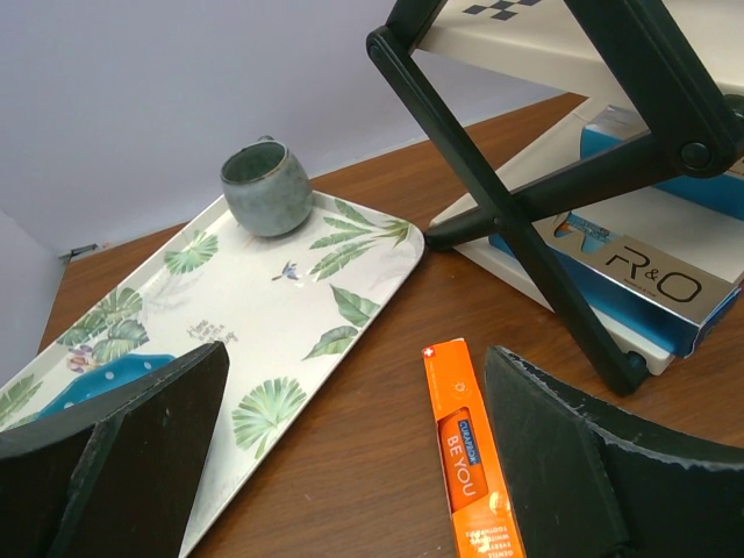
If something struck the blue plate at pixel (122,371) on its left as seen in the photo, would the blue plate at pixel (122,371) move toward the edge or the middle of the frame?
Answer:
The middle
One statement says the blue plate at pixel (122,371) is right of the image centre; another says it is left. Which should be rejected, the second or the first?
Answer:
The first
